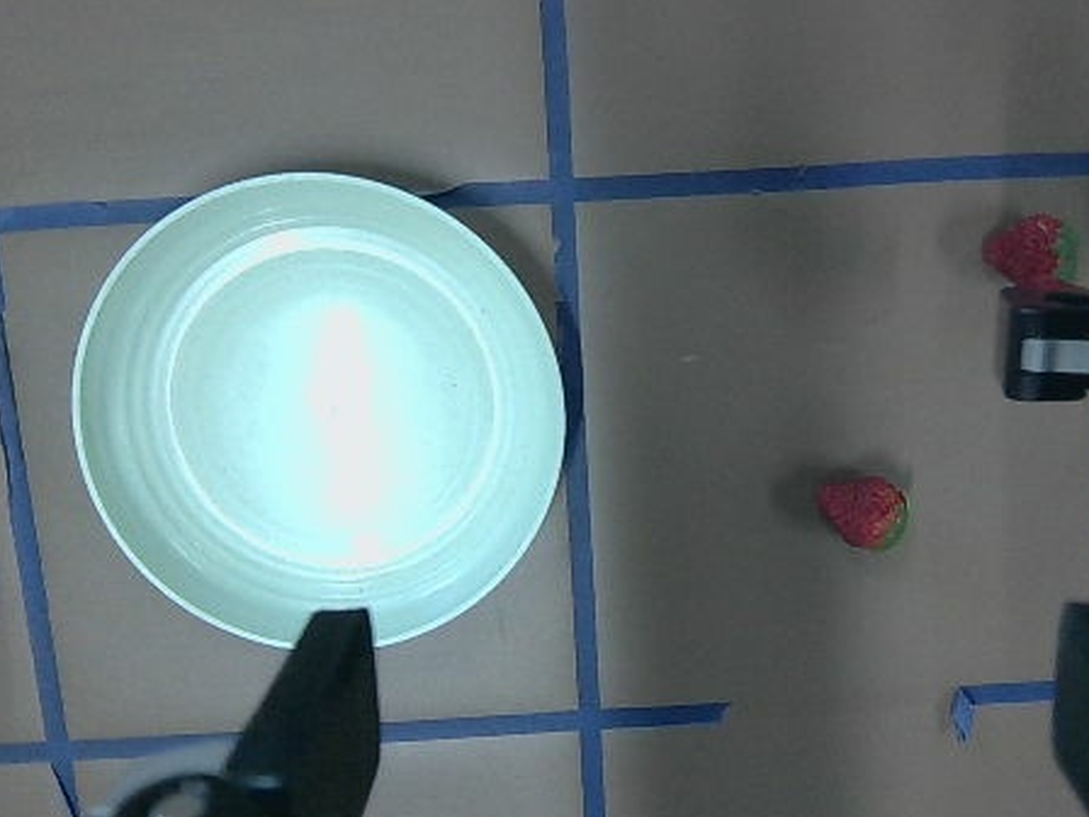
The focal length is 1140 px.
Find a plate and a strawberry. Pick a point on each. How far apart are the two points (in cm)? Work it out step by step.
Plate: at (317, 392), depth: about 47.6 cm
Strawberry: at (869, 506), depth: about 47.5 cm
Offset in the image plane: about 23.5 cm
Depth offset = 47.6 - 47.5 = 0.1 cm
Straight-line distance = sqrt(offset in the image plane^2 + depth offset^2) = sqrt(23.5^2 + 0.1^2) = 23.5 cm
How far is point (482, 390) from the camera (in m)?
0.477
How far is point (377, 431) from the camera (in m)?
0.480
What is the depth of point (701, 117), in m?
0.465
